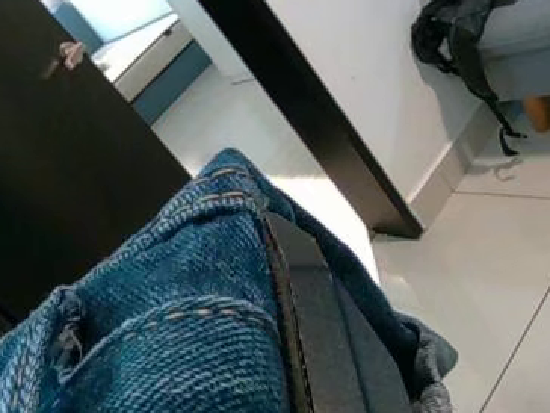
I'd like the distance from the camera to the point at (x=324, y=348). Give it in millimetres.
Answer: 79 mm.
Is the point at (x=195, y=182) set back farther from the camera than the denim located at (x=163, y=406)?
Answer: Yes.
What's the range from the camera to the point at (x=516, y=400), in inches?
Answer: 43.4 in.
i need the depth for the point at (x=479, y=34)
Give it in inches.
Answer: 52.1 in.
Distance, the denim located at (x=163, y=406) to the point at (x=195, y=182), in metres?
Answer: 0.046 m.
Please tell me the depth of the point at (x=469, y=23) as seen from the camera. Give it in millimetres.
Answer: 1314 mm.
